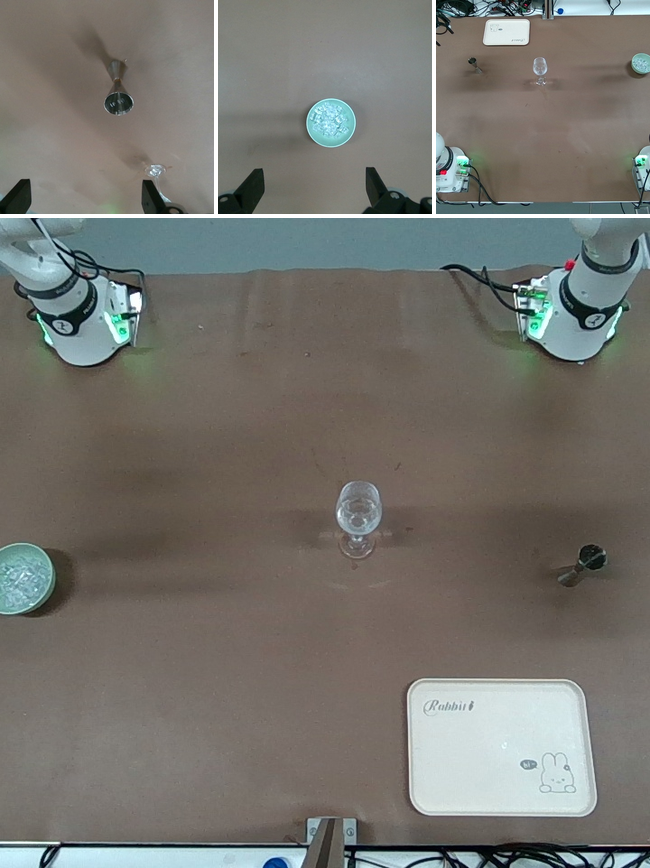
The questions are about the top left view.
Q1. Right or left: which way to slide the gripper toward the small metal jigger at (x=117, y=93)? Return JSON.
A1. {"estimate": "right"}

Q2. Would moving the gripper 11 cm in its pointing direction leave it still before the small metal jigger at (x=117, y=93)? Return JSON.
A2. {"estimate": true}

